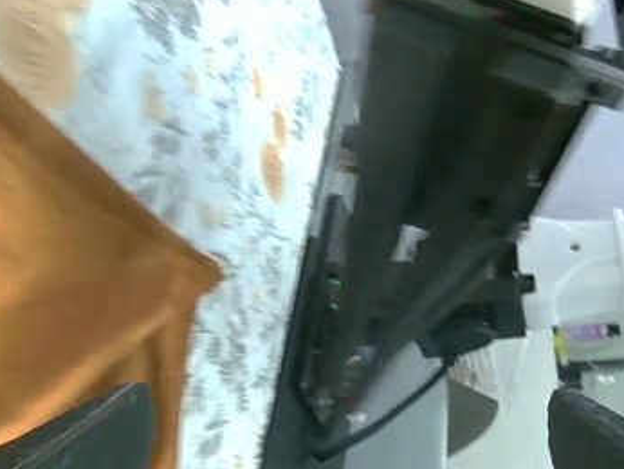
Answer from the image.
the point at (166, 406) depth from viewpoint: 29.6 cm
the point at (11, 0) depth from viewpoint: 25.3 cm
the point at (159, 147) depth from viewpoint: 33.3 cm
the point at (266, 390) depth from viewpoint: 40.8 cm
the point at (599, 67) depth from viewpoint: 19.3 cm
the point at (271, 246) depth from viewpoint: 44.6 cm
